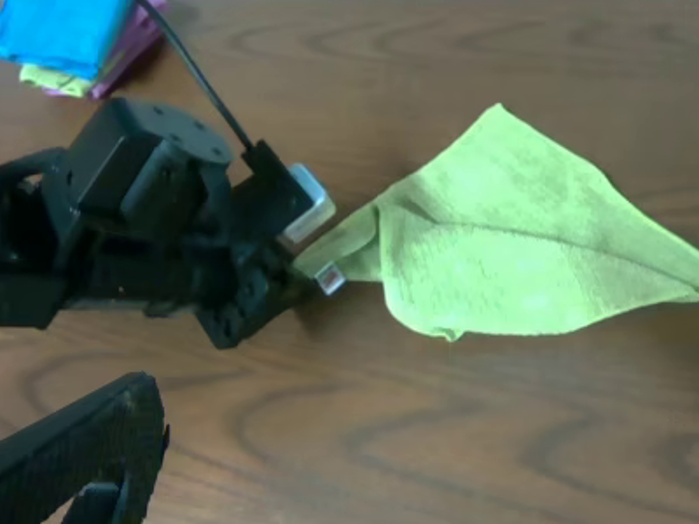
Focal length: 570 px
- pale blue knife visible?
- no
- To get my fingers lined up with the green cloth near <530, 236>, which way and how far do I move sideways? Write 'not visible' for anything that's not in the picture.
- right 8.5 centimeters
